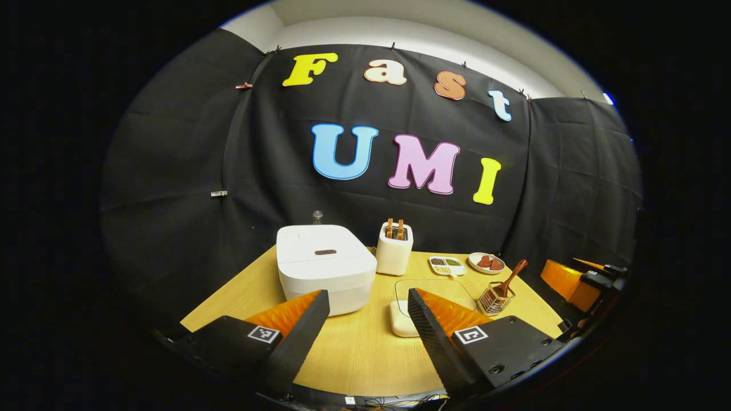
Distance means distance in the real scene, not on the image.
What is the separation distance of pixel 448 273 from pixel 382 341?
1.432 ft

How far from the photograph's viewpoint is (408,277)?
63.6 centimetres

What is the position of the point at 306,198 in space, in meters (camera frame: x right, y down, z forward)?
(-0.301, -0.063, 0.877)

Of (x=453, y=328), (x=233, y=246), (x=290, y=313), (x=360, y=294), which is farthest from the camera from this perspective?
(x=233, y=246)

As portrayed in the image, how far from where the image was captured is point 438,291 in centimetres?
54.9

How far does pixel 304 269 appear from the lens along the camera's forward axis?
337mm

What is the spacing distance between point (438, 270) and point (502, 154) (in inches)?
31.62

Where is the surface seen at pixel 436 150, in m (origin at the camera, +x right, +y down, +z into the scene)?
(0.354, -0.343, 0.833)

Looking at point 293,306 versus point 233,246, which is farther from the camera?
point 233,246

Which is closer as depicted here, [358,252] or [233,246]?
[358,252]

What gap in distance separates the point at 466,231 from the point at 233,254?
135.2 centimetres

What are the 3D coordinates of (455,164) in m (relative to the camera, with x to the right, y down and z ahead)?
(0.462, -0.271, 0.846)

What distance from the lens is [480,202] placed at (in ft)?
2.92

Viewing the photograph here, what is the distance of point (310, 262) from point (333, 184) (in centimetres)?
58.6

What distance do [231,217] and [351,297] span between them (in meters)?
0.85

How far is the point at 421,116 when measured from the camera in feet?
2.58

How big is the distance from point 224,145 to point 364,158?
0.77 meters

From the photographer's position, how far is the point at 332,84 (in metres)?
0.73

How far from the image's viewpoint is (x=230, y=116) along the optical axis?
657mm

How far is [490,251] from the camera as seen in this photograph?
95.9 cm

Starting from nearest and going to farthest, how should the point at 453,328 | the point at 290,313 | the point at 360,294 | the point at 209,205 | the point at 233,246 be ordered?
1. the point at 453,328
2. the point at 290,313
3. the point at 360,294
4. the point at 209,205
5. the point at 233,246

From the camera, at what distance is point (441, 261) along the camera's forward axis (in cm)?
74.0

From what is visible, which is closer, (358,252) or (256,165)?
(358,252)
